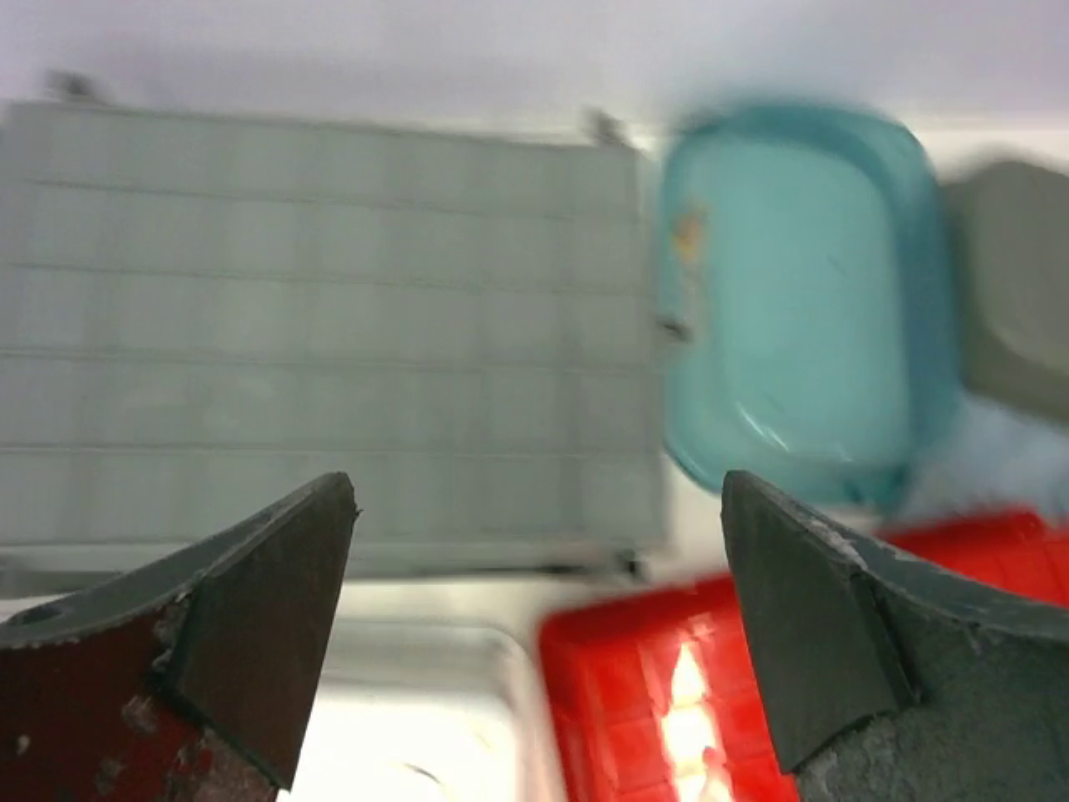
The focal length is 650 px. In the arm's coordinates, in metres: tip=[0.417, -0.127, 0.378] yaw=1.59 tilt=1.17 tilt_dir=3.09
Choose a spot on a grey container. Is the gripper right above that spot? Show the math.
Grey container: at (318, 333)
Where the gripper would land: (480, 543)
Offset right in the picture ≈ -0.089 m
Offset up in the picture ≈ 0.109 m
Picture right, in the arm's axes = (cos(yaw), sin(yaw)) = (cos(1.59), sin(1.59)) = (-0.019, 1.000)
Picture up, in the arm's axes = (-sin(yaw), cos(yaw)) = (-1.000, -0.019)
Move = offset right × picture right + offset up × picture up = -0.089 × (-0.019, 1.000) + 0.109 × (-1.000, -0.019) = (-0.107, -0.091) m
Goal = tip + move = (0.417, -0.127) + (-0.107, -0.091) = (0.310, -0.218) m
Length of the move = √((-0.107)² + (-0.091)²) = 0.140 m
Lined up (within 0.02 m)? 0.140 ≥ 0.02, so no
